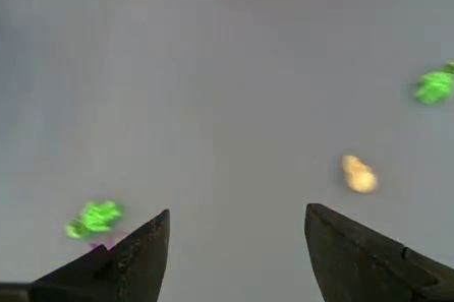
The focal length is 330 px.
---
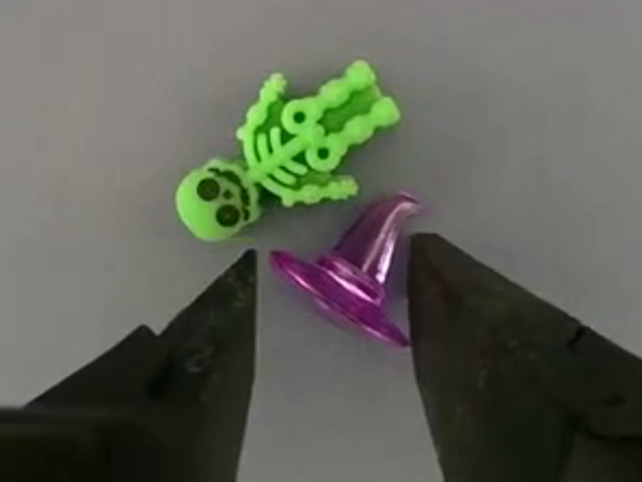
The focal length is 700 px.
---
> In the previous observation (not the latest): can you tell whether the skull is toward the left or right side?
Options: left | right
right
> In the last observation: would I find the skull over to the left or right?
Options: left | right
left
